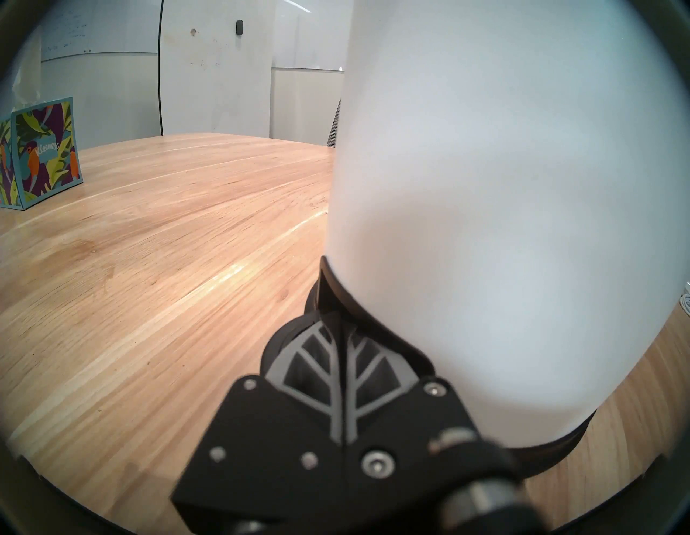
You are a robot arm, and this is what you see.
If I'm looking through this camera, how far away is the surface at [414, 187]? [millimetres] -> 68 mm
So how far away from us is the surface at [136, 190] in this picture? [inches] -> 12.0 in
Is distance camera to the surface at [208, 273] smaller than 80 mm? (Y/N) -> N
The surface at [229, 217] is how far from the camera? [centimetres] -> 26.2 cm
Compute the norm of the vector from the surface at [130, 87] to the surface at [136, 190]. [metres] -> 2.067 m
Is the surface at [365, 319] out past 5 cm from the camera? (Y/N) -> Y
